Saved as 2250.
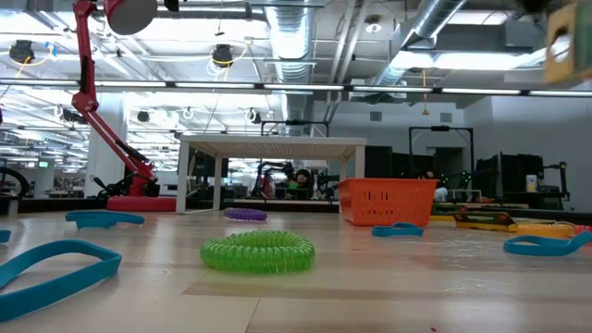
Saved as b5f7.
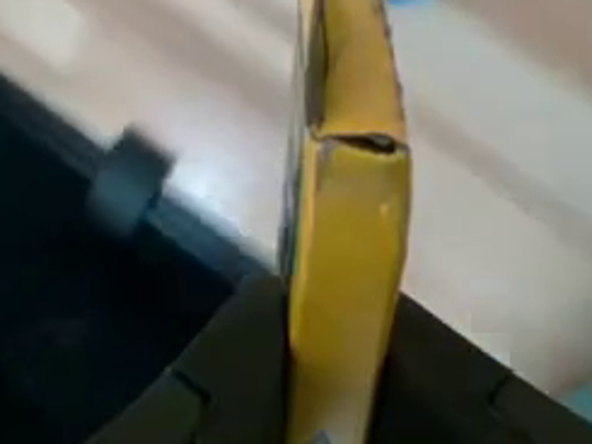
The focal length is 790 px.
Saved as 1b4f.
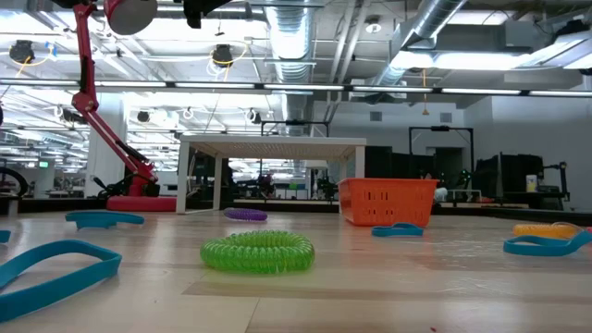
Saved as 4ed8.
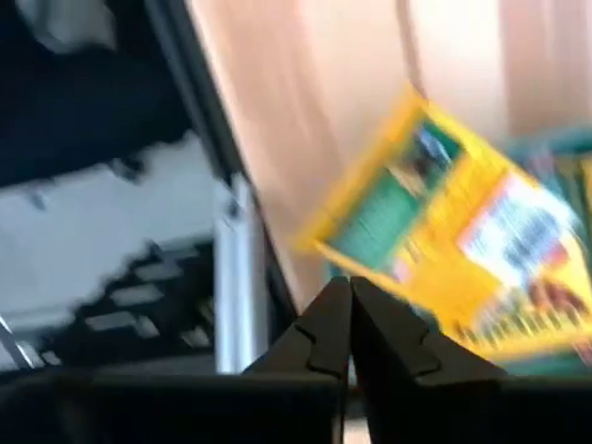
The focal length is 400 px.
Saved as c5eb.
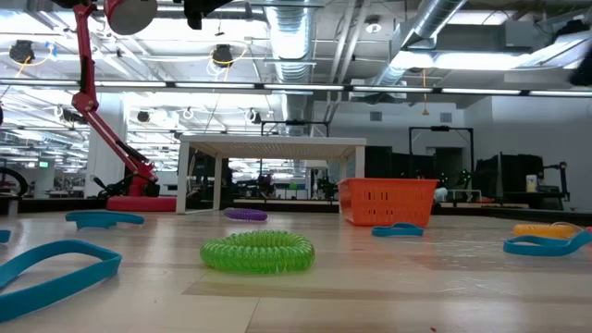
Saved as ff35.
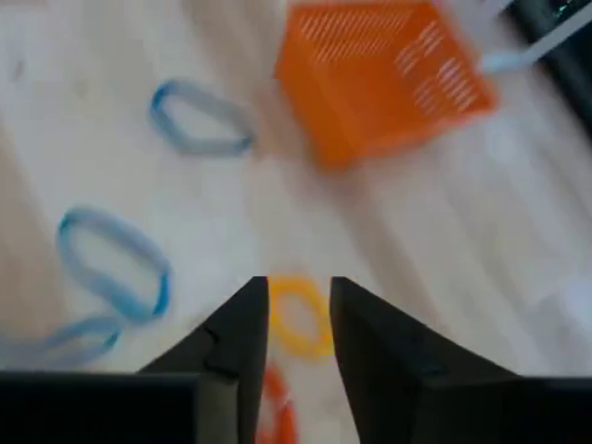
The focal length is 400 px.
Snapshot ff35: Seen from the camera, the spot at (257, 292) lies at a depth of 0.093 m.
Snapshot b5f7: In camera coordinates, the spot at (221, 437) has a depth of 0.064 m.
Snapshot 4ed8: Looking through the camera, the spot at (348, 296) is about 0.090 m away.
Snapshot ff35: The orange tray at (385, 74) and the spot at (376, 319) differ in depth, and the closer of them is the spot at (376, 319).
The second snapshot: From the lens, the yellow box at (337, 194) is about 0.071 m away.
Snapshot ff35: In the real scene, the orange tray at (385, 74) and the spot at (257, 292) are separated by 0.321 m, point to point.
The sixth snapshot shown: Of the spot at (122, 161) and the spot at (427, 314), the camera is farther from the spot at (427, 314).
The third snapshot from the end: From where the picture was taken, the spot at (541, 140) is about 0.198 m away.
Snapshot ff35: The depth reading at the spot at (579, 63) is 0.494 m.
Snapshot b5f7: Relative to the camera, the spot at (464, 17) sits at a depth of 0.248 m.
